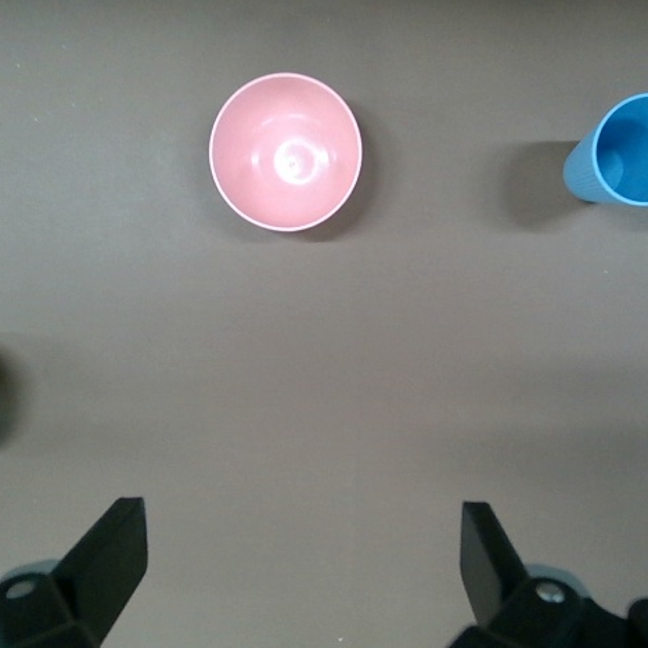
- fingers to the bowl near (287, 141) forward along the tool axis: 368 mm.
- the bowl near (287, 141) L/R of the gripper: Left.
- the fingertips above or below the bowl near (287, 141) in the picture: Below.
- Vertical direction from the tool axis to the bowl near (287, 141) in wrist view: Up.
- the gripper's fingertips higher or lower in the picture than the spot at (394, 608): Higher.
